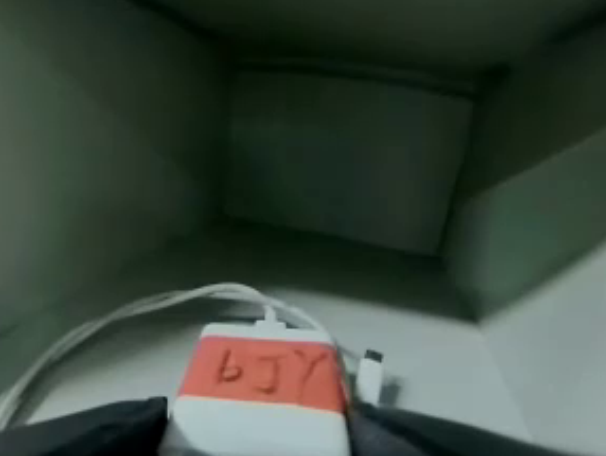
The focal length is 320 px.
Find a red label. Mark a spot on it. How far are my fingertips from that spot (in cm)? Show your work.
Where the fingertips would meet: pixel (238, 398), depth ~ 10.7 cm
Red label: pixel (248, 370), depth ~ 10.1 cm
Ahead = object depth - fingertip depth = 10.1 - 10.7 = -0.6 cm
Right of the fingertips ~ 0.4 cm
Down from the fingertips ~ -1.3 cm
Total distance = sqrt(ahead**2 + right**2 + down**2) = sqrt((-0.6)**2 + 0.4**2 + (-1.3)**2) = 1.5 cm
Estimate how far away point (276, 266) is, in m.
0.301
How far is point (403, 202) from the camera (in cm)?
37.2
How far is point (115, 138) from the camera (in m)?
0.213
